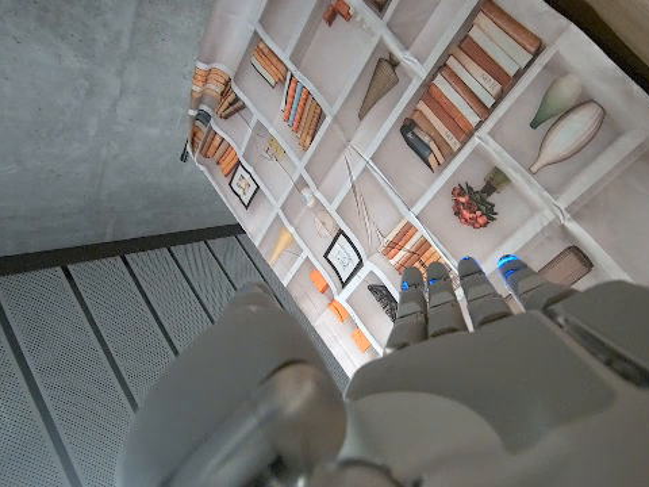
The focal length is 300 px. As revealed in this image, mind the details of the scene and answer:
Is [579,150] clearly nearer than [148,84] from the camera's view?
Yes

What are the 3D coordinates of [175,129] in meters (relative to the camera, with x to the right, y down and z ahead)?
(-0.580, -0.414, 1.317)

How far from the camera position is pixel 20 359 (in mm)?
1120

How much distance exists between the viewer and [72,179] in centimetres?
121.8

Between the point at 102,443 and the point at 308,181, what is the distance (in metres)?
1.044

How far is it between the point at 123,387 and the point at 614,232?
59.67 inches

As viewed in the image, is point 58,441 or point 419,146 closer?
point 419,146

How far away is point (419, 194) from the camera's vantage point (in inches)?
24.84

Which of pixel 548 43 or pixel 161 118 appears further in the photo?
pixel 161 118

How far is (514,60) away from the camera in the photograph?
484mm

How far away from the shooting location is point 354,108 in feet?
2.353

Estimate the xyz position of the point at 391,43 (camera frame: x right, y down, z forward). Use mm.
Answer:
(145, -383, 633)

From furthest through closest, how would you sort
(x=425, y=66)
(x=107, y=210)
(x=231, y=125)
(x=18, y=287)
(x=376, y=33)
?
1. (x=107, y=210)
2. (x=18, y=287)
3. (x=231, y=125)
4. (x=376, y=33)
5. (x=425, y=66)

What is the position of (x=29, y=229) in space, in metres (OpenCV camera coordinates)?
(-1.048, -0.041, 1.252)

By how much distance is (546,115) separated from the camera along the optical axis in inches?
18.49

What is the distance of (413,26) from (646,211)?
0.513 meters

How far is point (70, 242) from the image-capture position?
4.612 feet

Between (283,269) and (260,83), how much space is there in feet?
1.595

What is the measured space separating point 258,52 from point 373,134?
1.371 feet

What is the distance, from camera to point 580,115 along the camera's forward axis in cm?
44.1

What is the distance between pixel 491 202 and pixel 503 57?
9.06 inches

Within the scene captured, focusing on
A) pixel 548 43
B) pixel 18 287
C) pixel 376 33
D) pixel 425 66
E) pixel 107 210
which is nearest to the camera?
pixel 548 43

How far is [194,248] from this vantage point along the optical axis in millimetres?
1767
